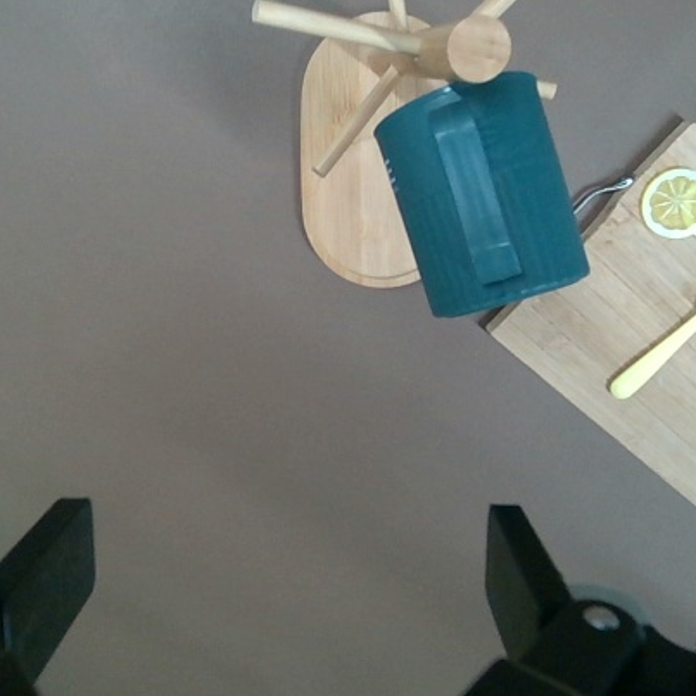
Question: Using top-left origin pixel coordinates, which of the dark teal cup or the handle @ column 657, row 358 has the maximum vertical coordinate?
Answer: the handle

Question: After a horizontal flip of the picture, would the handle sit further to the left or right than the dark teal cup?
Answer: left

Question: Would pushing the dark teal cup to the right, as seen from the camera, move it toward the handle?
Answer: yes

